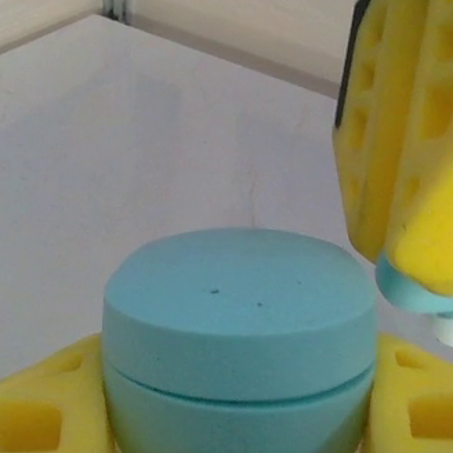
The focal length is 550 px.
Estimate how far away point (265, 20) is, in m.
0.78
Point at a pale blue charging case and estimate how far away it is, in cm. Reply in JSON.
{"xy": [239, 332], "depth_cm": 6.1}
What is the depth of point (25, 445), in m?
0.07
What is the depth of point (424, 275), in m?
0.09
